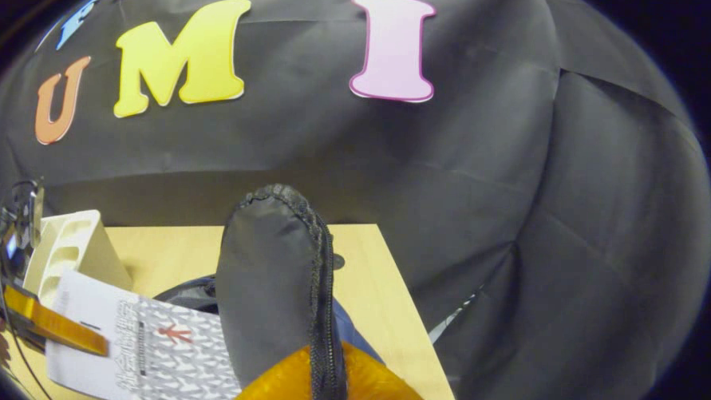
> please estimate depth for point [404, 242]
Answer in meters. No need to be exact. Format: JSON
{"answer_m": 0.74}
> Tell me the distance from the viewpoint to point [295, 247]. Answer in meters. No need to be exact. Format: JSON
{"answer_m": 0.14}
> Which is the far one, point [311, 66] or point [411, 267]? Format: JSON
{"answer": "point [411, 267]"}
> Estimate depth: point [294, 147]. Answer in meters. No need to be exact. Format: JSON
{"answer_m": 0.56}
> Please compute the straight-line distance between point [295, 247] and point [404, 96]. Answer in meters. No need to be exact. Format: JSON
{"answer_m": 0.49}
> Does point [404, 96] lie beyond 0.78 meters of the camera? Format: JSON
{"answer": false}
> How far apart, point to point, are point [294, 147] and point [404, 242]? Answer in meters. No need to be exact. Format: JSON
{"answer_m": 0.43}
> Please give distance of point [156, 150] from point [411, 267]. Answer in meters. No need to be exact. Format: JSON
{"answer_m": 0.82}
